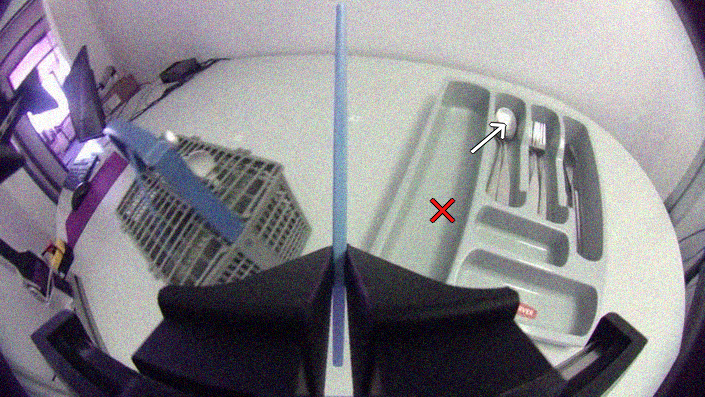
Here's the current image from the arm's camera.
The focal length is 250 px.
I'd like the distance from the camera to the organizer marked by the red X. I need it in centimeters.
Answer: 29.2
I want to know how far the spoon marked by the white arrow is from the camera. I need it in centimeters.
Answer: 33.3
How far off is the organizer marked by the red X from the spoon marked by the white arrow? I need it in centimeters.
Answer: 19.0
